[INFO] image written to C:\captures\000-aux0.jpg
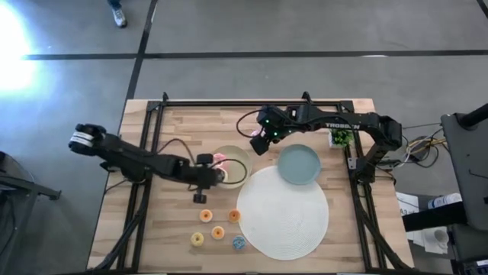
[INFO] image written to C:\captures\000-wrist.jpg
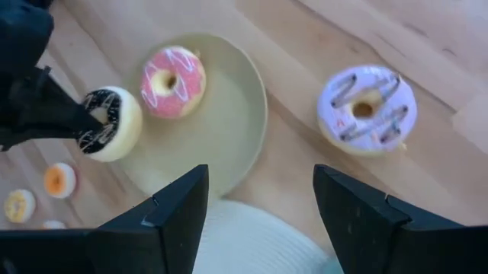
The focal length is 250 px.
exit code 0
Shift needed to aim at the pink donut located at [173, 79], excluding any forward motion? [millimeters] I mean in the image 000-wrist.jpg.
The alignment correction needed for the pink donut located at [173, 79] in the end effector's frame is 90 mm left and 16 mm up.
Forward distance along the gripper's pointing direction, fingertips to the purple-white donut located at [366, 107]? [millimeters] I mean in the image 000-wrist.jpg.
Along the tool axis, the purple-white donut located at [366, 107] sits beyond the tool tip by 130 mm.
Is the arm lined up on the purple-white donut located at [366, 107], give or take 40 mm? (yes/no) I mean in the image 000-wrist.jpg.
No.
